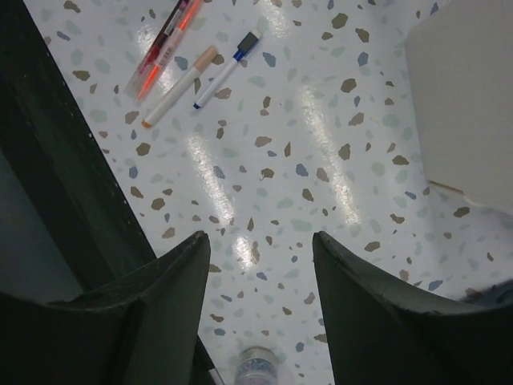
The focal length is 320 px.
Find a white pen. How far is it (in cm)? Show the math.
Pixel: (253, 36)
Edge pixels: (194, 107), (258, 31)
Apparent size = sqrt((258 - 194)^2 + (107 - 31)^2) = 99 px
True size ≈ 11.2 cm
Distance from the camera = focal length * true size / apparent size = 320 * 11.2 / 99 = 36.2 cm
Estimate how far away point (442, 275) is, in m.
0.415
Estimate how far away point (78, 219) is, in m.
0.403
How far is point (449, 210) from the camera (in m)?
0.396
